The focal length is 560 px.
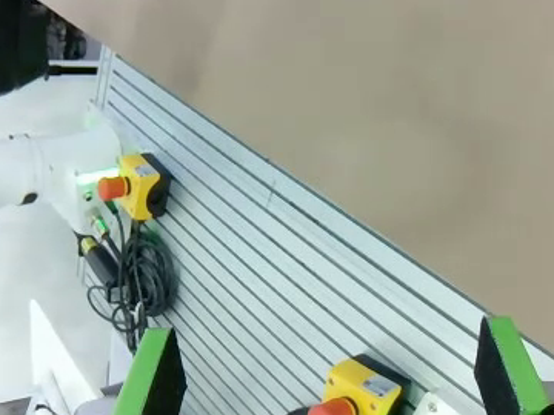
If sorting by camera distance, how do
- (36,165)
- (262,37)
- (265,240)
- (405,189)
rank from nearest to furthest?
1. (405,189)
2. (262,37)
3. (265,240)
4. (36,165)

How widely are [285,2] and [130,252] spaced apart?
24.12 inches

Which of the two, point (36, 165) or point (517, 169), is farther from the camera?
point (36, 165)

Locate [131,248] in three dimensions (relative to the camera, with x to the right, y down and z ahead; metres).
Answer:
(-0.248, 0.071, 0.934)

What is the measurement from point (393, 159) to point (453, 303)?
20.5cm

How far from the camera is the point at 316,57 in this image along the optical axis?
42.5 centimetres

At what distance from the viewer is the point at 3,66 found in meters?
0.41

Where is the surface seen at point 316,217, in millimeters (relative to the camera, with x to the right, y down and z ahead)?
(45, 12, 641)

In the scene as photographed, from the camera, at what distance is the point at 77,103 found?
4.011ft

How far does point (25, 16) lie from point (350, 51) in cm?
26.4

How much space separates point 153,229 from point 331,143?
0.57 m

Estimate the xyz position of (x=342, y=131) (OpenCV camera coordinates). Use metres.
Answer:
(0.049, -0.057, 0.416)

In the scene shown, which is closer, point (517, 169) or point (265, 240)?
point (517, 169)

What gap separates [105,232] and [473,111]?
0.74m

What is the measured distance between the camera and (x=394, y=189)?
389mm

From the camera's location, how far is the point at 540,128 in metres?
0.30

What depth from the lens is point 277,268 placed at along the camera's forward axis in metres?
0.71

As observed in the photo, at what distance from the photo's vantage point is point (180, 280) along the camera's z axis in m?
0.89

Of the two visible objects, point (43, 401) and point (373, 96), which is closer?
point (373, 96)

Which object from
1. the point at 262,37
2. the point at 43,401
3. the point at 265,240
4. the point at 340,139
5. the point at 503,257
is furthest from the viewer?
the point at 43,401

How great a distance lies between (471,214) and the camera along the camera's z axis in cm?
34.6

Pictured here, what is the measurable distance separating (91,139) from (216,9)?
0.52 meters

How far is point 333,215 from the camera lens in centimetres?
62.2
